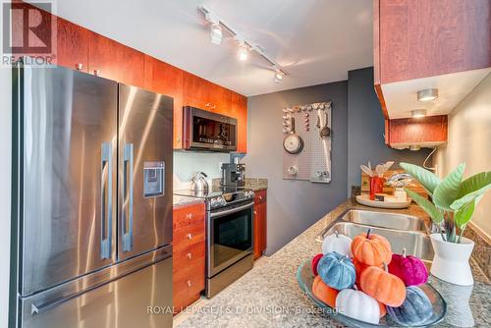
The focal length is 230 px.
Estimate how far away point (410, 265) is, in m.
0.540
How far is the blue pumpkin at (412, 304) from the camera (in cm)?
49.7
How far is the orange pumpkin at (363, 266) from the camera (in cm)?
54.2
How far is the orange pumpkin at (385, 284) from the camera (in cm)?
47.5
